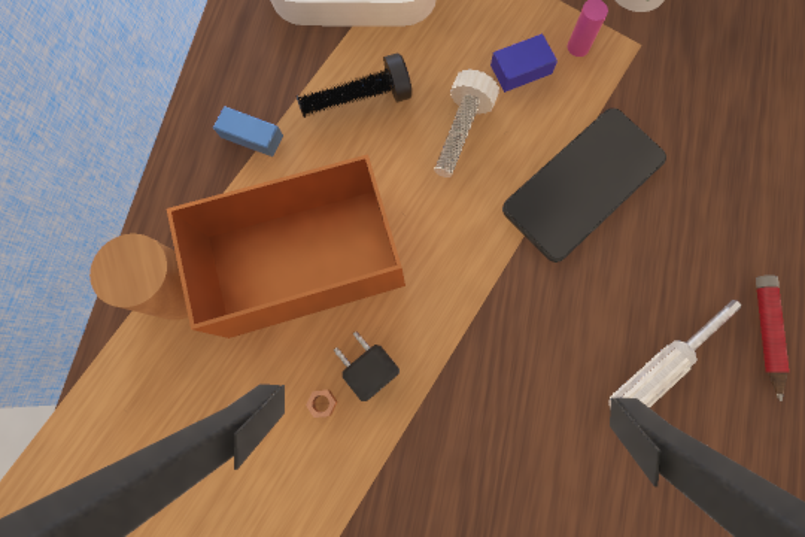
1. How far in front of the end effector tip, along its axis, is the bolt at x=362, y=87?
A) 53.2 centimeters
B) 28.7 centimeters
B
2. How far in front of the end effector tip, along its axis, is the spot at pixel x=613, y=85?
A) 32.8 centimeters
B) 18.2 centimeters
A
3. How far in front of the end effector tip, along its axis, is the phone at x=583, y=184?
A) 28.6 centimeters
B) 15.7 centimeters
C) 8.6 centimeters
A
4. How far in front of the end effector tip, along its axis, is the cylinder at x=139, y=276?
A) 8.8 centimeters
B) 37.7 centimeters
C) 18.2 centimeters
C
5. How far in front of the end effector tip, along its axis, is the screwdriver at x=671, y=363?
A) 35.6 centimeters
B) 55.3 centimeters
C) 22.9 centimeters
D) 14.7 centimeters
C
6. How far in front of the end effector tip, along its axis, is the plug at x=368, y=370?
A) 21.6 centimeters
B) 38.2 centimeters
A
